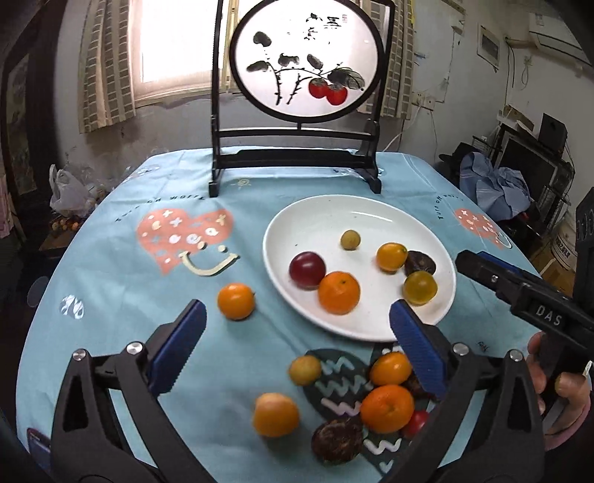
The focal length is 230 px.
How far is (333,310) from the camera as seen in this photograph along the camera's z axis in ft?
0.720

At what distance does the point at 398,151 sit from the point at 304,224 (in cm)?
105.3

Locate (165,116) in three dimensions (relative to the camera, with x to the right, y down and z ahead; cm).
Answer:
(-62.6, -56.6, 84.6)

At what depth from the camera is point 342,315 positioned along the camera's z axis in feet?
0.739

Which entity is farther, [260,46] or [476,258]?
[260,46]

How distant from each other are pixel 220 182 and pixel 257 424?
43.2 cm

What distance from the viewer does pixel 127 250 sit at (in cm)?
25.9

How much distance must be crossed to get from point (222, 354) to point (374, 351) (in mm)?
150

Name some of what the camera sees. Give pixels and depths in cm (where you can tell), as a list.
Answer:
- white plate (323, 219): 35.7 cm
- light blue patterned cloth (122, 267): 23.8 cm
- yellow-orange fruit (276, 414): 12.8 cm
- brown fruit (337, 440)
- small green fruit (350, 239): 29.9 cm
- red plum (307, 269): 23.5 cm

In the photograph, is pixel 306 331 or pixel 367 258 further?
pixel 367 258

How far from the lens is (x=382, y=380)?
0.161m

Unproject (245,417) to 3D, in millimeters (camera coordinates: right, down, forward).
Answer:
(-43, 153, 143)

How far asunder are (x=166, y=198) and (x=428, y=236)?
462 mm

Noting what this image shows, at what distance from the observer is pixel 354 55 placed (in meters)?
0.328

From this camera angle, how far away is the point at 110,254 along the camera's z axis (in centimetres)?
24.7

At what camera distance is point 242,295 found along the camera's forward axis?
0.702ft

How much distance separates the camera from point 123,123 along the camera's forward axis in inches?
31.41

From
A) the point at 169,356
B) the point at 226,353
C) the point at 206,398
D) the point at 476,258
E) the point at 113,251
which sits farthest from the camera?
the point at 113,251
